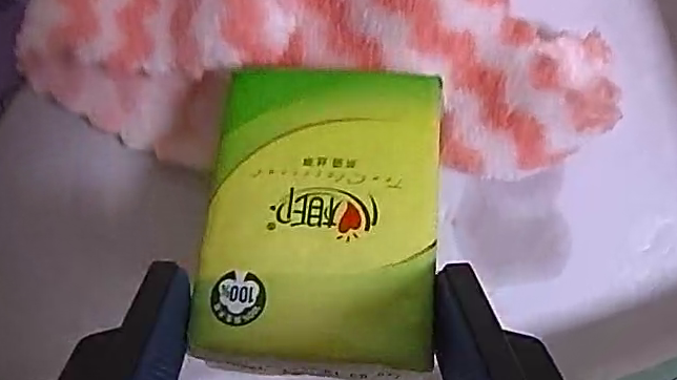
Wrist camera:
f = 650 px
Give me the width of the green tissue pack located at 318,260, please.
4.5 cm
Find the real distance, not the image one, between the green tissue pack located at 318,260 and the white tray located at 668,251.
10.4 cm
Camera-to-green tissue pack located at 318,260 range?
11.9 cm
